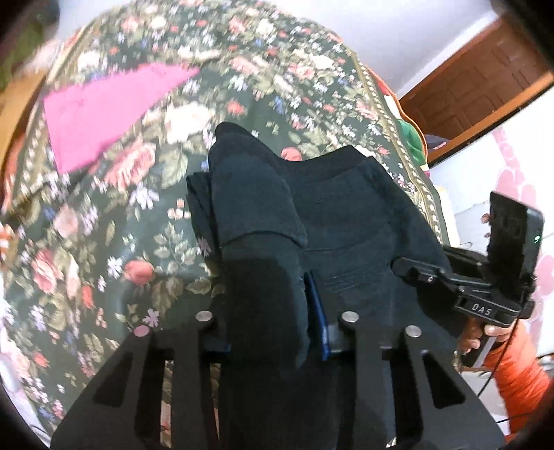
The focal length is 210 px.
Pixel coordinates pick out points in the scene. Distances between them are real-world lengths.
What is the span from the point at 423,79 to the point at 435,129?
573 millimetres

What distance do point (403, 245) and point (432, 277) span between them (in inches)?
1.73

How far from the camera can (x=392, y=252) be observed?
174 millimetres

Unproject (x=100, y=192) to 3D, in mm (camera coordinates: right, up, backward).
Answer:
(-180, 31, -158)

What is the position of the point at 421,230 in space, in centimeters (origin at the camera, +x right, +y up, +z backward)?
(14.1, -0.7, -17.7)

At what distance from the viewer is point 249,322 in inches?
3.19

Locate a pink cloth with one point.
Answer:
[104,114]

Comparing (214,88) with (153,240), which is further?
(214,88)

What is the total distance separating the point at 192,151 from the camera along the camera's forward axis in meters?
0.184

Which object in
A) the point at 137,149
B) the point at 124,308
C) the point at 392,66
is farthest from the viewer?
the point at 392,66

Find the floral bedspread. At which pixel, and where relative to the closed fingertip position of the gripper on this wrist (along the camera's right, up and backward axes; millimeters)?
[139,215], offset (-111, 41, -13)

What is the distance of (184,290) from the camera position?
135mm

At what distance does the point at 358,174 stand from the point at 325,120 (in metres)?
0.167

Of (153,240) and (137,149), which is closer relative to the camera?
(153,240)

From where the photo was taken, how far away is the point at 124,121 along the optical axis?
21.1 cm

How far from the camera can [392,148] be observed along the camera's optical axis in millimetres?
337

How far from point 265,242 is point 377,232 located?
0.397ft

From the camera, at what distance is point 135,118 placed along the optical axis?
22.1 centimetres

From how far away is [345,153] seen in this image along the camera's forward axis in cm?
21.7
